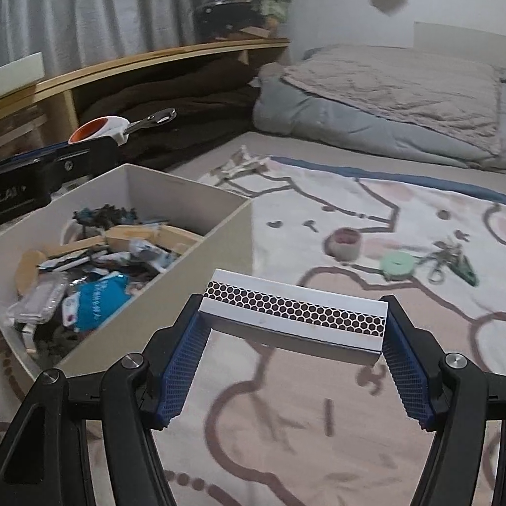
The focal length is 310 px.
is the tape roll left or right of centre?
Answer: right
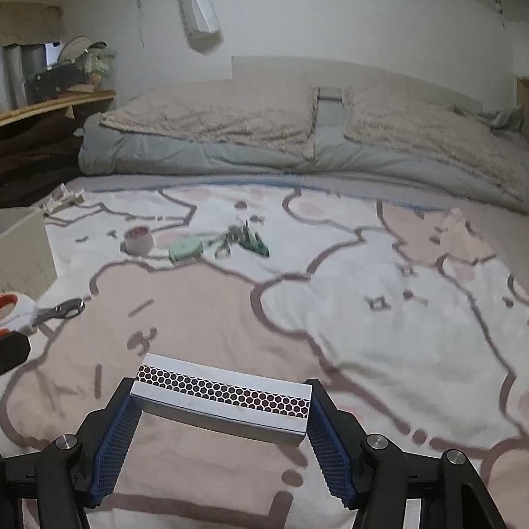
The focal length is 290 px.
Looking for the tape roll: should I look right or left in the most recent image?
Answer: left
